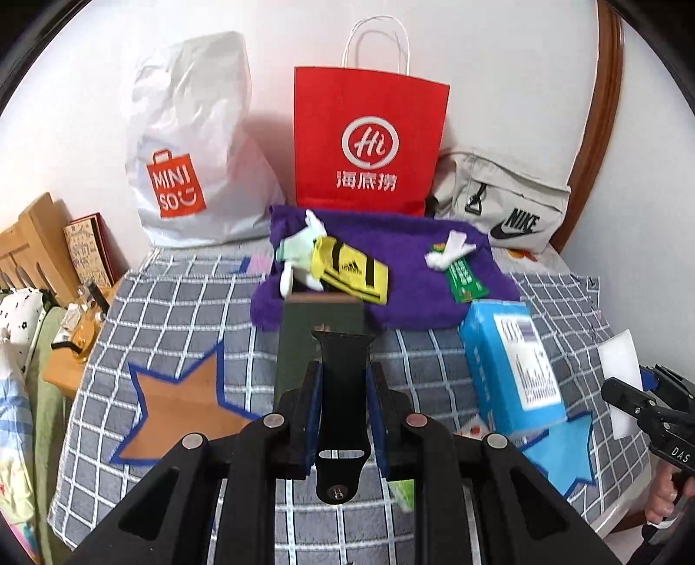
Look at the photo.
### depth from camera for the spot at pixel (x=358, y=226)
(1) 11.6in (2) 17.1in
2

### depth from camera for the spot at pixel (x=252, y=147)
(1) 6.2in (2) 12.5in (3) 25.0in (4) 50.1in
2

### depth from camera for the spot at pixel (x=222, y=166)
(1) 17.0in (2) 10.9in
2

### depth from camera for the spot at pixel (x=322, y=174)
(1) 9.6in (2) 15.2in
2

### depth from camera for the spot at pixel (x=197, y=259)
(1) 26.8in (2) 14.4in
2

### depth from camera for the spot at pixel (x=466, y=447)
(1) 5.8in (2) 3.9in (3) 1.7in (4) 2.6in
4

